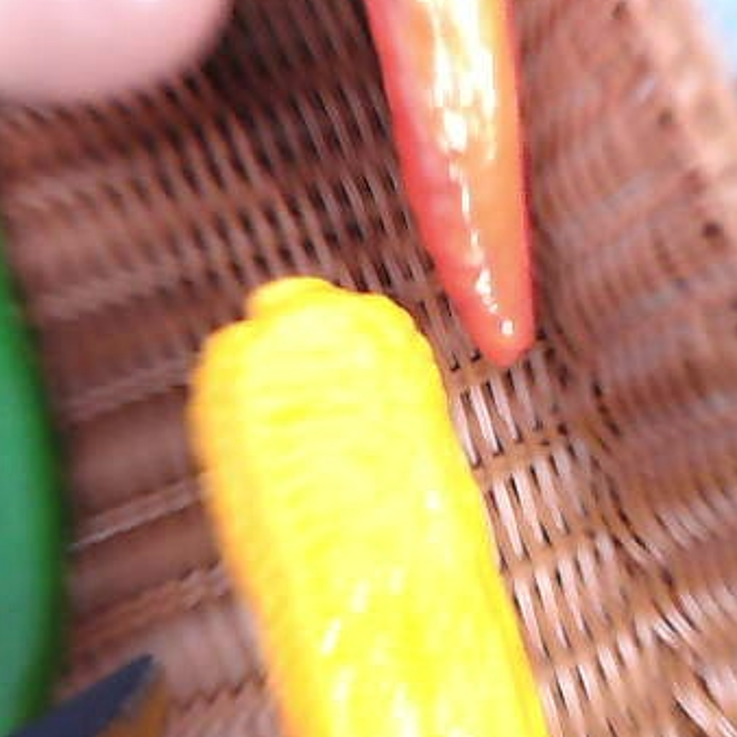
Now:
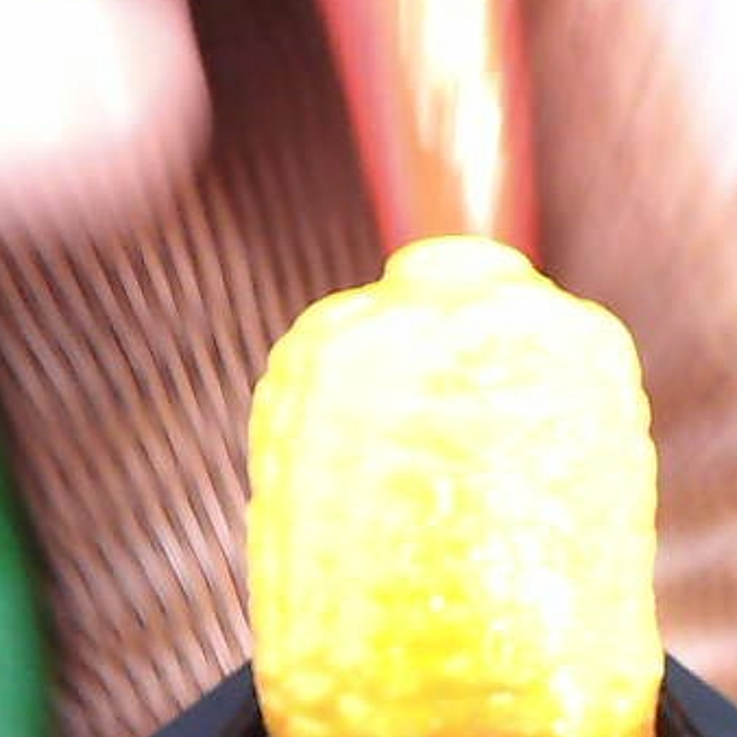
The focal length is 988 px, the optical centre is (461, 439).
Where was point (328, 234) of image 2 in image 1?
[328, 120]
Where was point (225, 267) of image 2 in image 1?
[229, 148]
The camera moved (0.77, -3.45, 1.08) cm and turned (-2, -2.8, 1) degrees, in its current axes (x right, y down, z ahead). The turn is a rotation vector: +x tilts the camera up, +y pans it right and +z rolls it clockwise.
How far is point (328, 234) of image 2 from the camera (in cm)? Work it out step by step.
Match in image 1: (328, 120)
Lens distortion: small
Corrected for the turn = (328, 120) rotated by (2, 2.8, -1) degrees = (370, 85)
Parallax in y = 85 − 234 = -149 px
Pixels from centre = 85 − 439 = -354 px
Depth = (focal length × move down − pixels from centre × move ahead) / parallax = (988 × (-3.45) − (-354) × 1.08) / (-149) = (-3408.6 − (-382.32)) / (-149) = -3026.28 / (-149) = 20.3 cm
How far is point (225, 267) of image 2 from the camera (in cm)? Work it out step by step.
Match in image 1: (229, 148)
Lens distortion: small
Corrected for the turn = (229, 148) rotated by (2, 2.8, -1) degrees = (272, 117)
Parallax in y = 117 − 267 = -150 px
Pixels from centre = 117 − 439 = -322 px
Depth = (focal length × move down − pixels from centre × move ahead) / parallax = (988 × (-3.45) − (-322) × 1.08) / (-150) = (-3408.6 − (-347.76)) / (-150) = -3060.84 / (-150) = 20.4 cm
